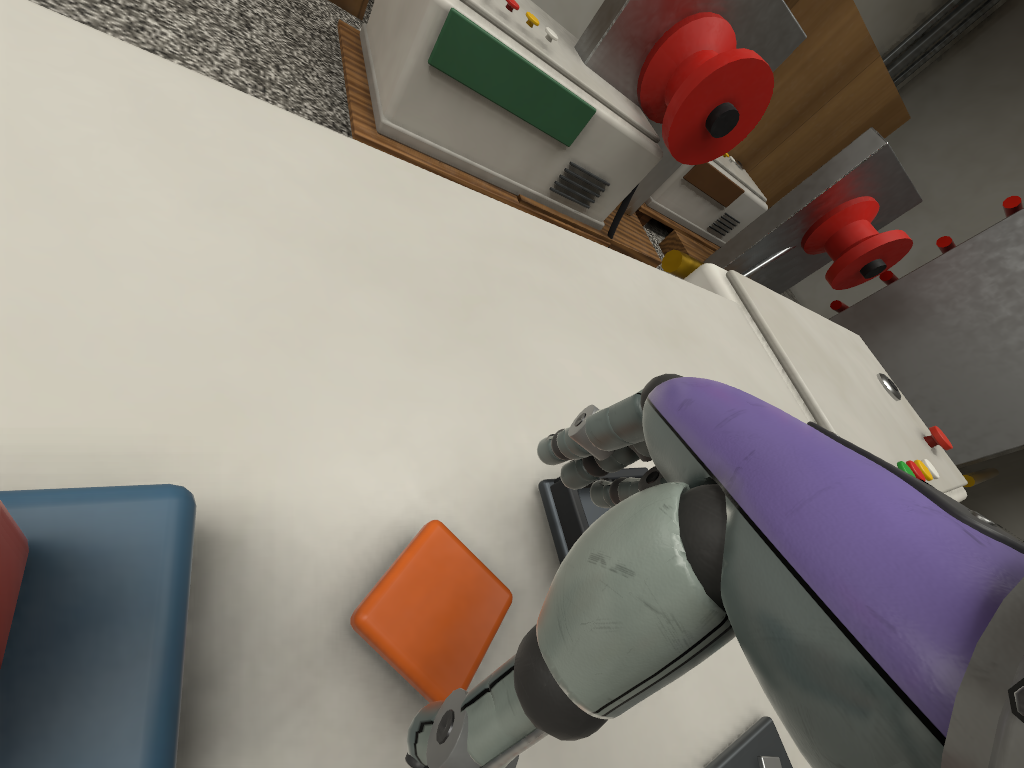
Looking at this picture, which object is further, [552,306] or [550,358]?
[552,306]

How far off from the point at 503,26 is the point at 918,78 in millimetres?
5669

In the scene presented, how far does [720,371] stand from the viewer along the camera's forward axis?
591mm

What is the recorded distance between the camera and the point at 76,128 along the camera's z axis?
9.30 inches

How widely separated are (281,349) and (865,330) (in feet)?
13.71

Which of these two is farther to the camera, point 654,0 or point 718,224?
point 718,224

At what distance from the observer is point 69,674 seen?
108 mm

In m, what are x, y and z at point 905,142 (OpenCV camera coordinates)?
(4.170, -2.559, 4.570)

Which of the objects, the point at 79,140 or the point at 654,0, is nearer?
the point at 79,140

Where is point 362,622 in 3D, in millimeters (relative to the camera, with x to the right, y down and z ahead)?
(-61, 98, 177)

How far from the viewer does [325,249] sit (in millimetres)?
295

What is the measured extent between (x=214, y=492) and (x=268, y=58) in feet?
6.95

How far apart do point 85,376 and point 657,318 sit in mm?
534

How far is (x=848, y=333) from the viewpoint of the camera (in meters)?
1.80

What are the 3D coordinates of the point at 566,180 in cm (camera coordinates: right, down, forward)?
(24.8, -92.5, 195.9)

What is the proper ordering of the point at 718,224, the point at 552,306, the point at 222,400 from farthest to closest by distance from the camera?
1. the point at 718,224
2. the point at 552,306
3. the point at 222,400

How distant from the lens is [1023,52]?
3958 millimetres

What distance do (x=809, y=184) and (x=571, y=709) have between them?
3.28m

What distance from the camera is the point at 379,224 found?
0.34 meters

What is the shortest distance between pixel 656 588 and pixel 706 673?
300 mm

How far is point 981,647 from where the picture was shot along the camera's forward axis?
40 mm

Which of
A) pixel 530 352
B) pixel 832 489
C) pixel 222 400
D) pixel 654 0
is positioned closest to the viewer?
pixel 832 489

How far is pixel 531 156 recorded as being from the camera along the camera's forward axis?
1827 mm
